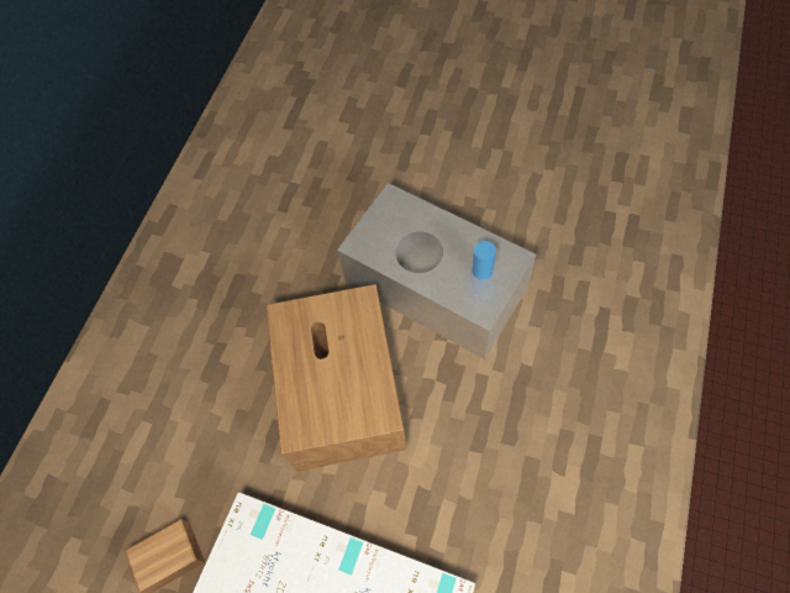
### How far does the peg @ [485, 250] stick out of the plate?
3.1 cm

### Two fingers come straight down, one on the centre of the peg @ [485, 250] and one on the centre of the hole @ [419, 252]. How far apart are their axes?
5.1 cm

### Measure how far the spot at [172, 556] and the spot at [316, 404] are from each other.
14.4 cm

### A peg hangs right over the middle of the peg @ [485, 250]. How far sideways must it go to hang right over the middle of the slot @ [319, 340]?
13.4 cm

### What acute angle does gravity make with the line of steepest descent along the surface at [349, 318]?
90°

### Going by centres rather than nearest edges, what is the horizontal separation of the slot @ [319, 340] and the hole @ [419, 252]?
10.4 cm

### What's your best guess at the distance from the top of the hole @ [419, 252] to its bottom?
3.9 cm

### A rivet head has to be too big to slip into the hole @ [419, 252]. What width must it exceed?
3.7 cm

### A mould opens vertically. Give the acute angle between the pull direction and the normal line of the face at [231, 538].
0°

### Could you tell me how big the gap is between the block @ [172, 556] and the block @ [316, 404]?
8.5 cm

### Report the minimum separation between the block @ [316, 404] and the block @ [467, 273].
1.0 cm

